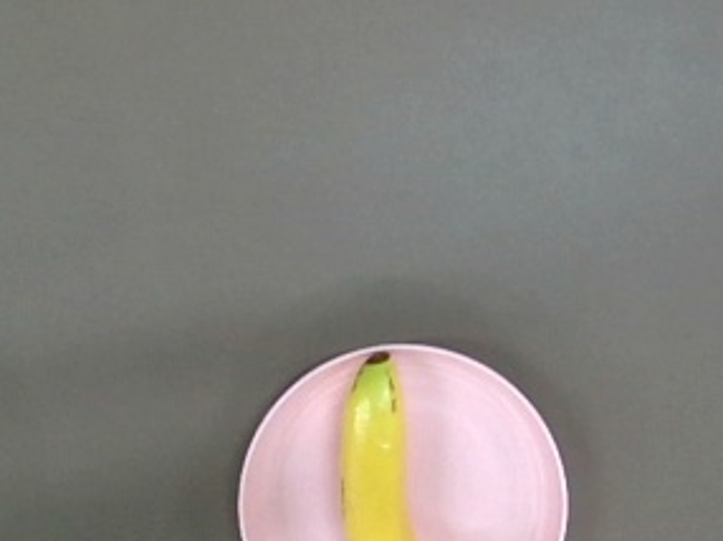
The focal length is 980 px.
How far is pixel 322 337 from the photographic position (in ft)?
1.99

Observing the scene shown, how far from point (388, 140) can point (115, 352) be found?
0.698 feet

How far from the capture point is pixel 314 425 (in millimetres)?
601

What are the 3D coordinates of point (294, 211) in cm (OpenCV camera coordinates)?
(-4.0, -3.6, 60.3)

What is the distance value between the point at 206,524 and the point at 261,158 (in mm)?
231

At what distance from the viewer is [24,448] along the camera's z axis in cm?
62.5

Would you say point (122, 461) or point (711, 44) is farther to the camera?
point (122, 461)

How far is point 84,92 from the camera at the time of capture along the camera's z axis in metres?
0.61

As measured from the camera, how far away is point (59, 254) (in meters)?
0.61

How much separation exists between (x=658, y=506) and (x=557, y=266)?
164 mm

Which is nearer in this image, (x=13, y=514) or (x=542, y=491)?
(x=542, y=491)

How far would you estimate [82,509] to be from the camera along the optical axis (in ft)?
2.05

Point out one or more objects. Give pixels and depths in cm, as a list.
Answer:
- pink plate (501,491): 59.9 cm

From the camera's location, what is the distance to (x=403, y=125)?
1.951ft

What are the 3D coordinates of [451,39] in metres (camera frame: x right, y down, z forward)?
(0.055, -0.140, 0.589)

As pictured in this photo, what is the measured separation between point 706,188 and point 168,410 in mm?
359

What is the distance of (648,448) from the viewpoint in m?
0.60
